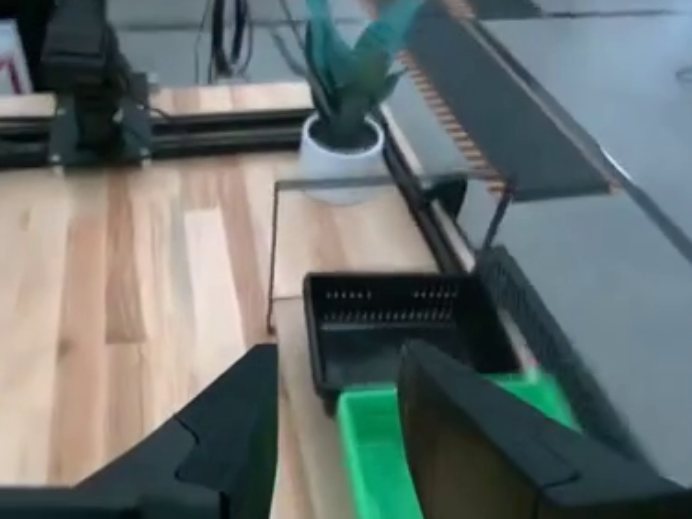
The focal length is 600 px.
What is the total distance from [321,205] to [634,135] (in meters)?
2.397

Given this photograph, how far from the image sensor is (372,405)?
17.14 inches

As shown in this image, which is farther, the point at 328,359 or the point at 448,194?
the point at 448,194

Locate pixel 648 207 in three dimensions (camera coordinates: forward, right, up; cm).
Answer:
(239.0, 113.5, 19.8)

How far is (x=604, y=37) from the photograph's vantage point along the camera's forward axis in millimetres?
3456

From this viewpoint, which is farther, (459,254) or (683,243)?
(683,243)

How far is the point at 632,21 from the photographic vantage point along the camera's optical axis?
12.047ft

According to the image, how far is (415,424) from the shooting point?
10.3 centimetres

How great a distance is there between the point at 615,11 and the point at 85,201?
3877 mm

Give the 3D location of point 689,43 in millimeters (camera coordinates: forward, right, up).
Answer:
(3534, 1890, 1202)

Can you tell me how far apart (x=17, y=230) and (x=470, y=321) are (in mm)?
500

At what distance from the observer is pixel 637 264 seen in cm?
211.2

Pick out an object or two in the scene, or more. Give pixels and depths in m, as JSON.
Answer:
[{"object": "green basket", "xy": [378, 468], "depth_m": 0.477}]

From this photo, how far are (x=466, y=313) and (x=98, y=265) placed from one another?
0.385 metres

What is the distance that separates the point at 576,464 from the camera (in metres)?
0.066

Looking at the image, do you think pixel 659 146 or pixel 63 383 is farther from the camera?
pixel 659 146

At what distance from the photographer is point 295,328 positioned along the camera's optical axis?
1.807ft

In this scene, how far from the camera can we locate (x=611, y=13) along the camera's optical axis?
3721mm
